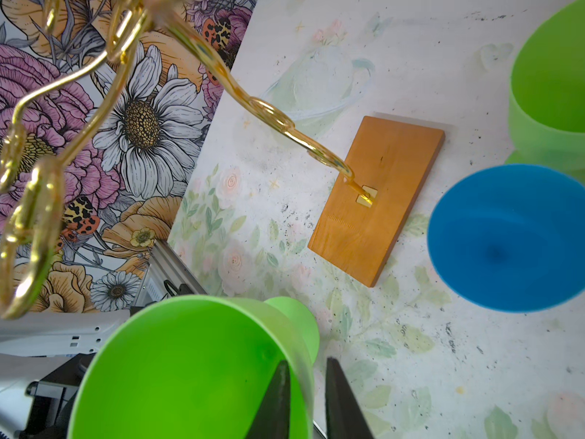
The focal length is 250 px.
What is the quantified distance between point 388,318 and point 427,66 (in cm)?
34.0

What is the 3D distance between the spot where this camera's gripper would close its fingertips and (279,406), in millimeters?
26

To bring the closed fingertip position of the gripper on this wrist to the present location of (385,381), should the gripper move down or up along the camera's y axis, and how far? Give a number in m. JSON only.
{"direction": "down", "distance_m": 0.143}

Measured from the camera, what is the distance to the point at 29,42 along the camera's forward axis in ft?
1.620

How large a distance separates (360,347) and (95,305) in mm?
757

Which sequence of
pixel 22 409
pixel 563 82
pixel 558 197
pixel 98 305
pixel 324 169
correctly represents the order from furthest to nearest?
pixel 98 305 → pixel 324 169 → pixel 22 409 → pixel 563 82 → pixel 558 197

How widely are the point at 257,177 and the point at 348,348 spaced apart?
14.05 inches

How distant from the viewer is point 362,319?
13.41 inches

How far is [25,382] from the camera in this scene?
0.875ft

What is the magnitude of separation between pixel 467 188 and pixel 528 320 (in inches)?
7.28

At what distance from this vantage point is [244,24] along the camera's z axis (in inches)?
28.72

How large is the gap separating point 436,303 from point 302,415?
0.274 meters

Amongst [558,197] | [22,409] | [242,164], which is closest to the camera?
[558,197]

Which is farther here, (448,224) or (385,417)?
(385,417)

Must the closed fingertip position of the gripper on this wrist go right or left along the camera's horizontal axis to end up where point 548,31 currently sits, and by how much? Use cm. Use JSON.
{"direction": "right", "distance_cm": 15.5}

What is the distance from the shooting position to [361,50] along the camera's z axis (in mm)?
434

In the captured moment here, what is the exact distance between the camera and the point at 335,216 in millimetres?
377

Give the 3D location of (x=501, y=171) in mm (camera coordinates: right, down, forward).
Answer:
(132, -28, 148)

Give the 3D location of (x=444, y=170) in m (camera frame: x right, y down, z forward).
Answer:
(0.200, -0.059, 0.313)

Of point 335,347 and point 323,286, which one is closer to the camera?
point 335,347

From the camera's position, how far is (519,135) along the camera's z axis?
6.54 inches

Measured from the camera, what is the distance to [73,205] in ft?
2.009

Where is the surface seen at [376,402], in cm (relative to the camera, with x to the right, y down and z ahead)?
(11.2, 22.7, 30.7)

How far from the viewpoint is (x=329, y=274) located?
1.270ft

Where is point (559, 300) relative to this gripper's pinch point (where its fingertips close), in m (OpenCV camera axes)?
(0.136, -0.016, 0.027)

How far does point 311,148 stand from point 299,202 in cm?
23.3

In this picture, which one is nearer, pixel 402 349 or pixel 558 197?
pixel 558 197
